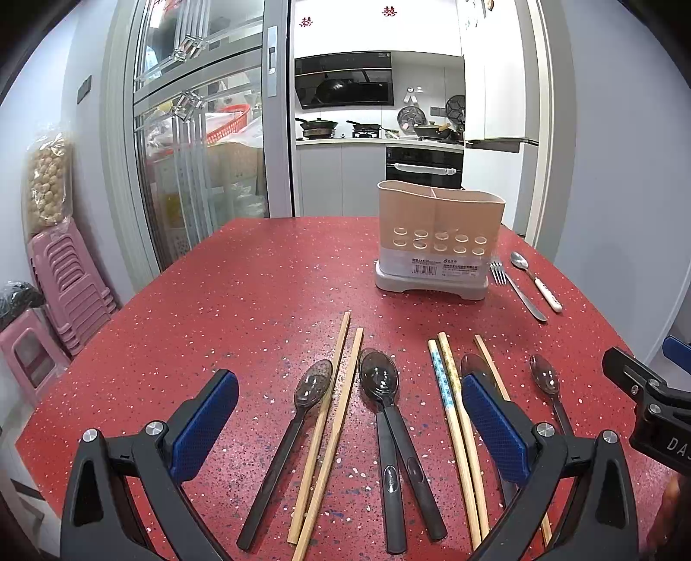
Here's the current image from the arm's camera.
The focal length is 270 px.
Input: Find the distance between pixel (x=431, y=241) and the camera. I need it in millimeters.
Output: Close to 295 millimeters.
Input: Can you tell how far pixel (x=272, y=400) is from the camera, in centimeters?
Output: Roughly 20 centimeters.
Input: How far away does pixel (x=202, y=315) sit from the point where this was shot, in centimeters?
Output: Its depth is about 30 centimeters.
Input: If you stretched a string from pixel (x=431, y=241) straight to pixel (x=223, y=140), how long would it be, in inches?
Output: Estimated: 29 inches.
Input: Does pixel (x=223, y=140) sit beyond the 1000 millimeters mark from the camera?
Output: No
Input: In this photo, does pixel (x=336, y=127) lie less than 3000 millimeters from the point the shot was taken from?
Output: Yes
